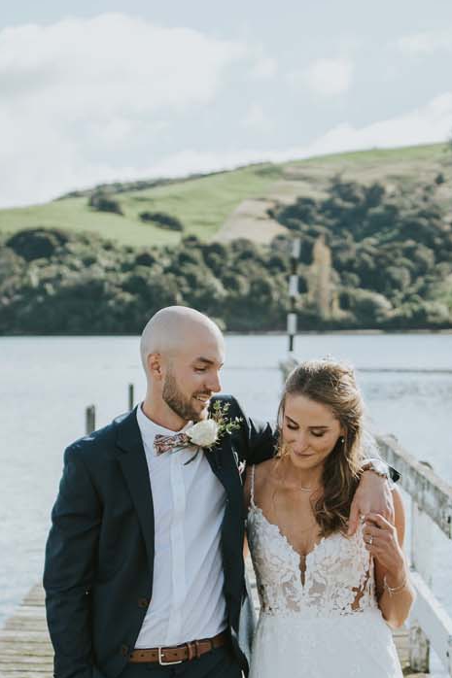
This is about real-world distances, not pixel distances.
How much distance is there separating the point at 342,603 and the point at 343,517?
0.23 metres

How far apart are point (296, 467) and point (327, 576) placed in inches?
11.9

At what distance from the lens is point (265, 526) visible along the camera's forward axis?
337 cm

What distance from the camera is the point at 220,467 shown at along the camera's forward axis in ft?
10.9

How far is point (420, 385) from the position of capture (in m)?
56.0

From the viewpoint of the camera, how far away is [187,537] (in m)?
3.31

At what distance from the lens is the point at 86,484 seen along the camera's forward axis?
3.27 meters

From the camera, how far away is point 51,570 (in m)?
3.26

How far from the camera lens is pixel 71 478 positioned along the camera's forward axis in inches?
129

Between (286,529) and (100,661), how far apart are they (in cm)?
61

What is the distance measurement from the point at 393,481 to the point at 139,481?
86cm

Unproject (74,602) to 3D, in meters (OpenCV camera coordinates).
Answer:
(-0.40, 0.69, 3.24)

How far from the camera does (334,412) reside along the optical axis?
324cm

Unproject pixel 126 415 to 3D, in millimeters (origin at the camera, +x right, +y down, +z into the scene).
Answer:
(-266, 206, 3393)

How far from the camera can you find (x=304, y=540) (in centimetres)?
333

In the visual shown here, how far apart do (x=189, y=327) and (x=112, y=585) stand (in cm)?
70

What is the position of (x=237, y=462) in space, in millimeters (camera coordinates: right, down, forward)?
(32, 343, 3472)
